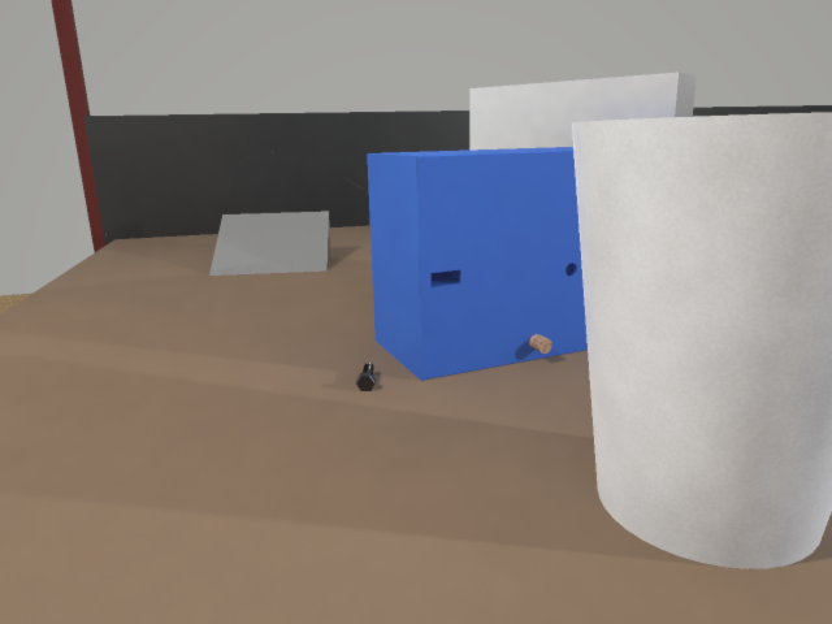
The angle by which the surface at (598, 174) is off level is 83°.
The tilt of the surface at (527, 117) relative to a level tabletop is 90°.
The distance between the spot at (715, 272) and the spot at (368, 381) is 169 millimeters.
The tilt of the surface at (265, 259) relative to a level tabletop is 30°.
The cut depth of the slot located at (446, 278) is 12 millimeters.
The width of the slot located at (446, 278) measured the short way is 7 millimeters.
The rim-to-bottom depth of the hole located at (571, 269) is 5 millimeters.
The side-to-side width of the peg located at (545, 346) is 7 millimeters.
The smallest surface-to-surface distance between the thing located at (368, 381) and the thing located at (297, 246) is 245 millimeters.
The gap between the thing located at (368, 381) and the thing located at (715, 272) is 107 millimeters.
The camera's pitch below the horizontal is 16°.
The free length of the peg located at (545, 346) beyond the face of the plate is 8 millimeters.
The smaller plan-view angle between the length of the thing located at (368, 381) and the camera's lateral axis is 90°.
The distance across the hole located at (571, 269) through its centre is 7 millimeters.
